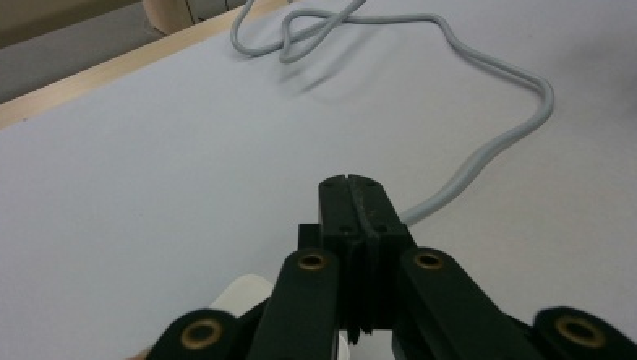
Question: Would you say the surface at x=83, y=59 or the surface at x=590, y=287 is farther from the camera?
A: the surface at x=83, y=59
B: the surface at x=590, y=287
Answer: A

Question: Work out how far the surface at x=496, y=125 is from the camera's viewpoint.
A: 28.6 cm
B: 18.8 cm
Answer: A

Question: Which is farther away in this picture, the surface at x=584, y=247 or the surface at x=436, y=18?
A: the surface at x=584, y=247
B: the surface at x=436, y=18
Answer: B

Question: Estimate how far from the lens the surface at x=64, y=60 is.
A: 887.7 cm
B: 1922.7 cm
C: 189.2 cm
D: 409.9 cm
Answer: C

